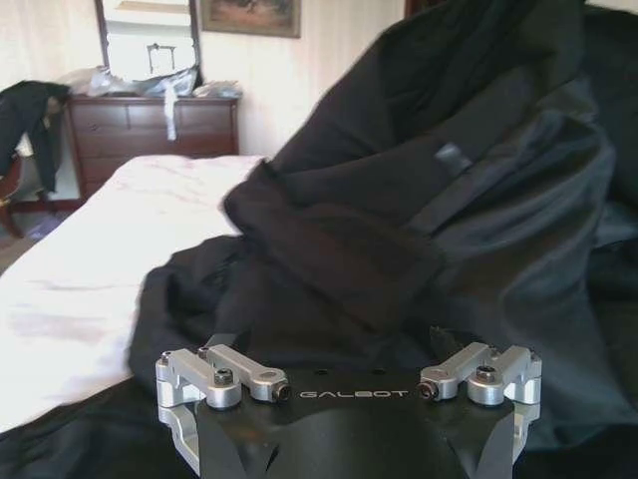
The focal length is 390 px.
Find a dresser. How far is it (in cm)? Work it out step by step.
Position in the image: (114, 129)
Edge pixels: (71, 148), (237, 144)
Size in the image = √((237 - 71)² + (148 - 144)²) = 166 px
Actual size ≈ 114.6 cm
Distance from the camera = focal length × actual size / size in the image = 390 × 114.6 / 166 = 269.2 cm
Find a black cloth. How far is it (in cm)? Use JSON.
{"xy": [23, 100], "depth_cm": 228.0}
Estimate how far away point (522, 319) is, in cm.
23.2
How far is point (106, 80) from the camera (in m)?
2.672
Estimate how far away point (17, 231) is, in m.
2.495
